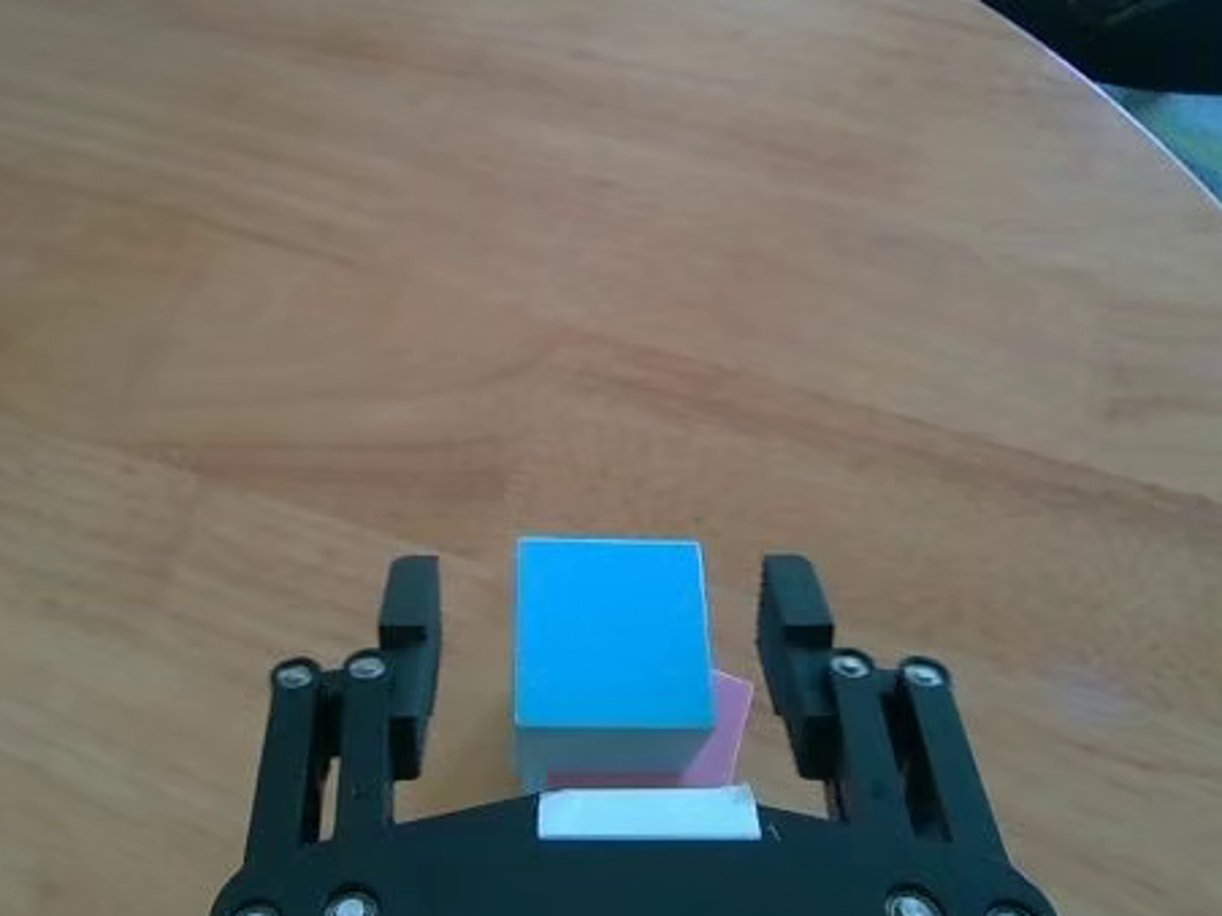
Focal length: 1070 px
Prompt: How much jaw opening does the top blue block require?
Response: 2.7 centimeters

Prompt: Range to the top blue block?
Response: 15.6 centimeters

